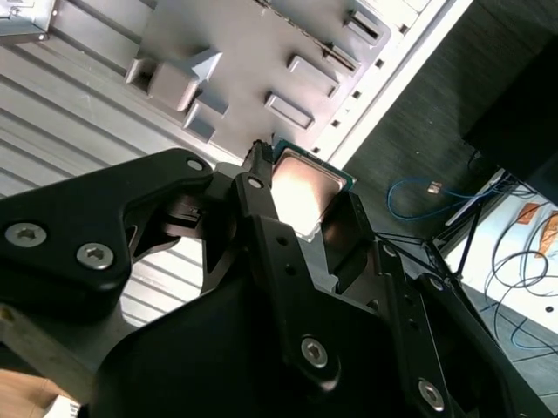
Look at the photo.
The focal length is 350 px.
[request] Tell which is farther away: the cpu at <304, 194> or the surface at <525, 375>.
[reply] The surface at <525, 375> is further away.
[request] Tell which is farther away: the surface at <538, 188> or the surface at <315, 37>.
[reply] The surface at <538, 188> is further away.
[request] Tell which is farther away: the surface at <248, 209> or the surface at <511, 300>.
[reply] The surface at <511, 300> is further away.
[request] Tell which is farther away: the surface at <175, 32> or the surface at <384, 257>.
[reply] The surface at <175, 32> is further away.
